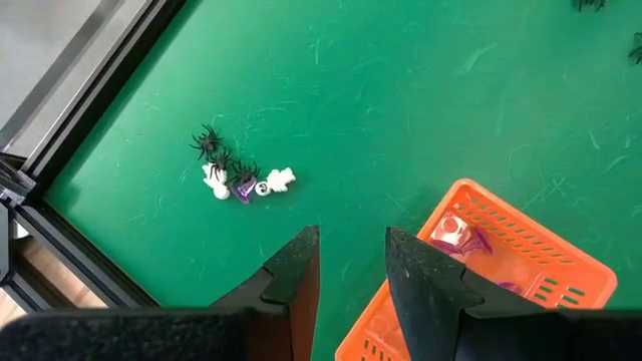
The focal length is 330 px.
Operator: If I widen the canvas only on the side opposite where the black plastic spider at (208, 140) lies relative to the gripper, do I extend the right or left edge?
Robot: right
Operator: Would the orange tray at (563, 279) appear on the left or right if this photo were shown mirrored?
Robot: left
